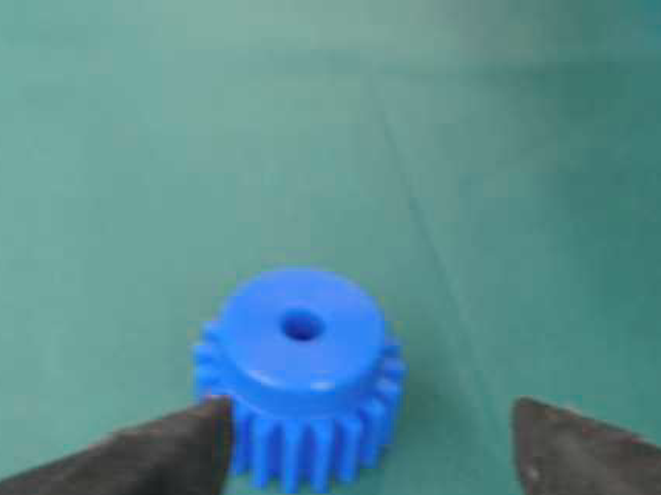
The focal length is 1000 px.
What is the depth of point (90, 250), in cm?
37.1
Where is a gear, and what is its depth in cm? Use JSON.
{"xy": [303, 353], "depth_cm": 29.2}
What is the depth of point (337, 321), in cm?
30.1
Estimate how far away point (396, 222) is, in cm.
39.9
